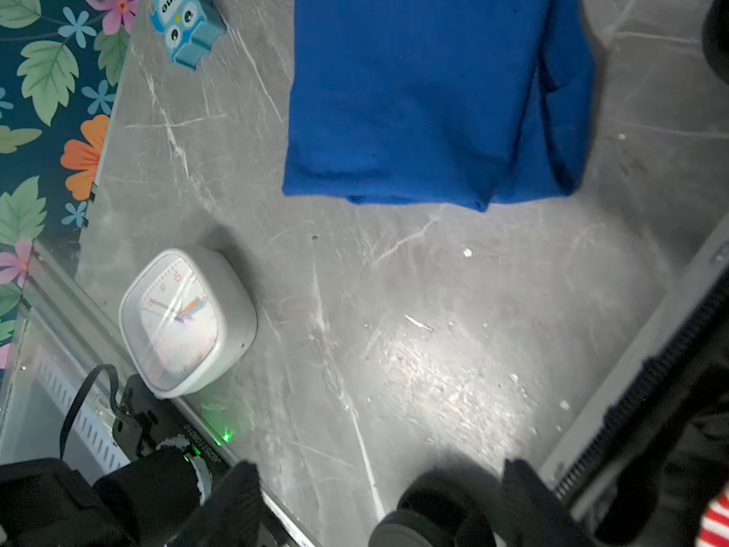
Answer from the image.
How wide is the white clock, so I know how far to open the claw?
4.0 inches
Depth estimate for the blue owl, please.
12.4 inches
